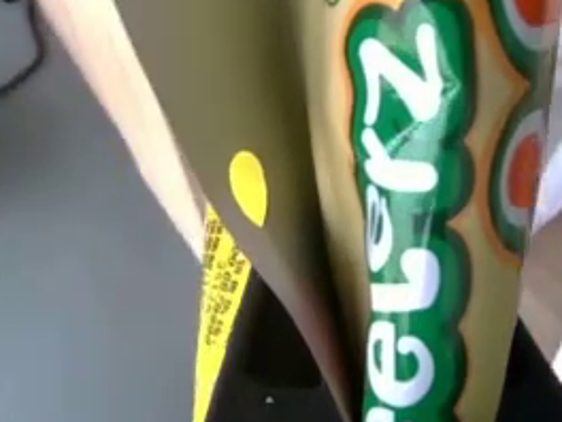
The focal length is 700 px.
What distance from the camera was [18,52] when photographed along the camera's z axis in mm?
2170

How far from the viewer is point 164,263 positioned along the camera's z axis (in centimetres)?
157.3

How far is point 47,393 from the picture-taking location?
141.9 cm

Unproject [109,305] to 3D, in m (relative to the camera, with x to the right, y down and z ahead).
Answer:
(-0.374, 0.207, 1.525)

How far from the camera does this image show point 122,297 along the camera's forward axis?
60.44 inches

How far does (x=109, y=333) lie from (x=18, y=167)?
2.022 ft

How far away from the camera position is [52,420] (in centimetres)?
138.2

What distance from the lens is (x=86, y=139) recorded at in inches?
73.48

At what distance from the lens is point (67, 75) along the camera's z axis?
2.047 metres

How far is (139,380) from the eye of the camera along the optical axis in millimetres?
1407

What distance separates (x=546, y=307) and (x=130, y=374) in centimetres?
100.8

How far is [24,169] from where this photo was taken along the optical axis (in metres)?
1.833

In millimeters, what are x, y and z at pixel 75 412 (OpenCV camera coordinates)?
(-409, 402, 1387)

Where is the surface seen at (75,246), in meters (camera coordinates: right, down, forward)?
(-0.483, 0.083, 1.645)
